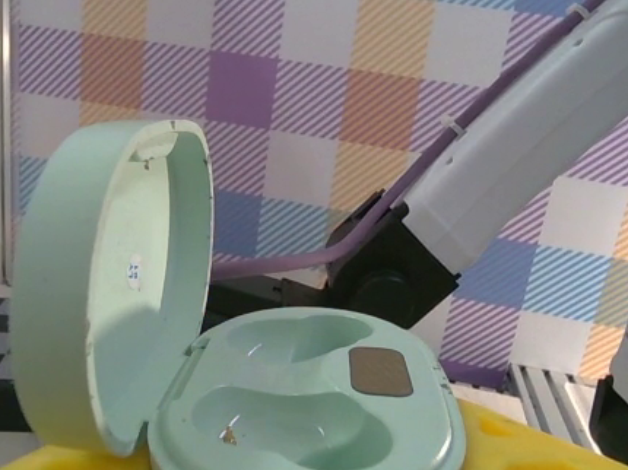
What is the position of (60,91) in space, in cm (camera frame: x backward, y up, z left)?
(-75.8, 19.3, 34.0)

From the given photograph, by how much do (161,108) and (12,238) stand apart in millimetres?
303

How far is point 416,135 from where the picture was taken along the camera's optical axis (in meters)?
0.700

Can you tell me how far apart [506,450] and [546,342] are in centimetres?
72.8

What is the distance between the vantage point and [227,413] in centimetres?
7.1

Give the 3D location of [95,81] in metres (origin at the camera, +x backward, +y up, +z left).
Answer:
(-0.746, 0.204, 0.288)

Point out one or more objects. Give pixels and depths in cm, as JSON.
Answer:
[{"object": "charging case", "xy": [305, 434], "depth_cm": 7.2}]

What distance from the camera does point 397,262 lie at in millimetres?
323

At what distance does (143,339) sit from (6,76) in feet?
2.615

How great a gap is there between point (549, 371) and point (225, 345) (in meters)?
0.749

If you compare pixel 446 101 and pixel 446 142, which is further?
pixel 446 101

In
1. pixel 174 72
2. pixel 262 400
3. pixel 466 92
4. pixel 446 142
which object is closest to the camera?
pixel 262 400

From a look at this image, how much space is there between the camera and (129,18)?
0.717 meters

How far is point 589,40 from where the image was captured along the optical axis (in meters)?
0.299

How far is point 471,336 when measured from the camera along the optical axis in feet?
2.468

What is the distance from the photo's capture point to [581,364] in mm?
739

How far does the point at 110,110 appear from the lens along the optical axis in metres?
0.754

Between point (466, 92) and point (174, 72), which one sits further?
point (174, 72)
